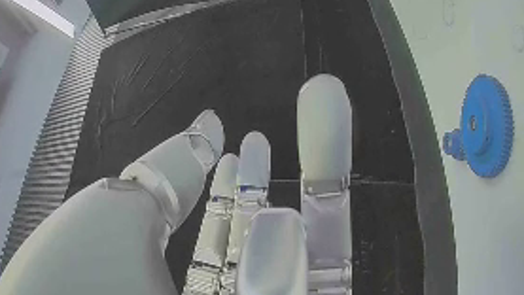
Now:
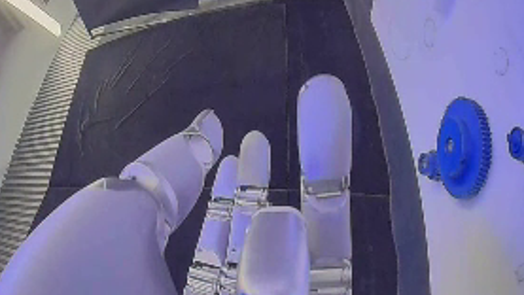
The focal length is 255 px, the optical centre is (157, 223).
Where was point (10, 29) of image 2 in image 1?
[25, 33]
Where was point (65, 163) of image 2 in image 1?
[84, 162]
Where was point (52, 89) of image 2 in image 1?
[69, 90]
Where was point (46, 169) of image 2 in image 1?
[65, 169]
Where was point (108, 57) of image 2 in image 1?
[123, 55]
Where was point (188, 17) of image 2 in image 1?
[202, 10]
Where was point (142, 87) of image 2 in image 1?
[159, 83]
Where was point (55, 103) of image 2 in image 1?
[73, 103]
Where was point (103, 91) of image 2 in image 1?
[120, 89]
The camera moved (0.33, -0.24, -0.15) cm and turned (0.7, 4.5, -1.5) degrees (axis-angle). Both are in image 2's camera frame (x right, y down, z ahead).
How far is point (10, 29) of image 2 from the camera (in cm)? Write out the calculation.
Match in image 1: (25, 33)
Lens distortion: too large to triangulate
Depth by eye ≈ 196.6 cm
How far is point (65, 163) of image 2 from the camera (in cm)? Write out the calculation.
Match in image 1: (84, 162)
Lens distortion: too large to triangulate
Depth by eye ≈ 117.8 cm
